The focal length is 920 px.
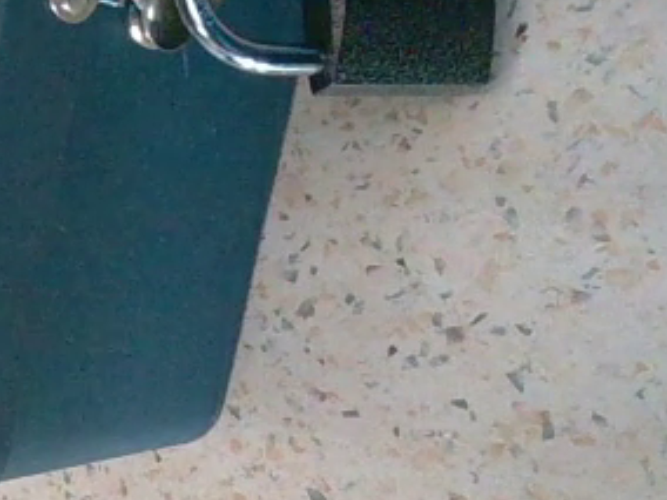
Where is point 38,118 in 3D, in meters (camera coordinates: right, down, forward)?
(-0.039, -0.018, 0.120)

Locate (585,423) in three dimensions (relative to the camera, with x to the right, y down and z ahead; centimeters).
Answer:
(3.9, 2.7, 15.0)

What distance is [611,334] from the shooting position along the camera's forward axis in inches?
5.86

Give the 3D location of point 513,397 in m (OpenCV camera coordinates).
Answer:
(0.029, 0.024, 0.155)

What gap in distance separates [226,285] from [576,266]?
0.061m

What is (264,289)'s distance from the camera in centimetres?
17.9

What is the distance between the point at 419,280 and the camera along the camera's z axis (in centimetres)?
16.4

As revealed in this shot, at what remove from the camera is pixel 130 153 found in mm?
139

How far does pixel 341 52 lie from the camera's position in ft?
0.464

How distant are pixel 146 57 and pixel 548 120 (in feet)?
0.211

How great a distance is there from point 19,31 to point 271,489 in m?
0.100

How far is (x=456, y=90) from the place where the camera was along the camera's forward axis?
158 mm

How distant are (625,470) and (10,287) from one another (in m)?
0.096

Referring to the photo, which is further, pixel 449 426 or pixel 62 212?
pixel 449 426

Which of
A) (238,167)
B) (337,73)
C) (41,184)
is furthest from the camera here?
(238,167)

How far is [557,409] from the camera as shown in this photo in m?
0.152

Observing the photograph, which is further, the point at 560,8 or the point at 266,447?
the point at 266,447

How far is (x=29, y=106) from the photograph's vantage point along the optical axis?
0.387 ft

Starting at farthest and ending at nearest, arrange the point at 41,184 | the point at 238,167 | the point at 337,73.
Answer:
the point at 238,167
the point at 337,73
the point at 41,184

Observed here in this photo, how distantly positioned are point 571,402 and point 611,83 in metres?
0.050

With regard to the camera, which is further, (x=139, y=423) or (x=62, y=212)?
(x=139, y=423)

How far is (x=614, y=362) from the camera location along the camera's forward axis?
0.148 m
